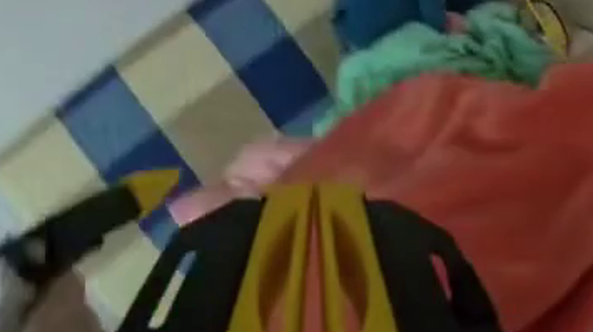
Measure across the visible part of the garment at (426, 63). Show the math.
Actual size ≈ 44.3 cm
Edge pixels: (334, 85), (538, 38)
Size in the image = √((538 - 334)² + (85 - 38)²) = 209 px
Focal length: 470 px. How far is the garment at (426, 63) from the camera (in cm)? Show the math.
Distance = focal length × actual size / size in the image = 470 × 44.3 / 209 = 99.6 cm
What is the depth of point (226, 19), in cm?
101.5
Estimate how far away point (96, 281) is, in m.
0.96
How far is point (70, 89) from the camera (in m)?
0.94
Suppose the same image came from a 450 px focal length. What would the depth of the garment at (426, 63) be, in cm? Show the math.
Distance = focal length × actual size / size in the image = 450 × 44.3 / 209 = 95.4 cm
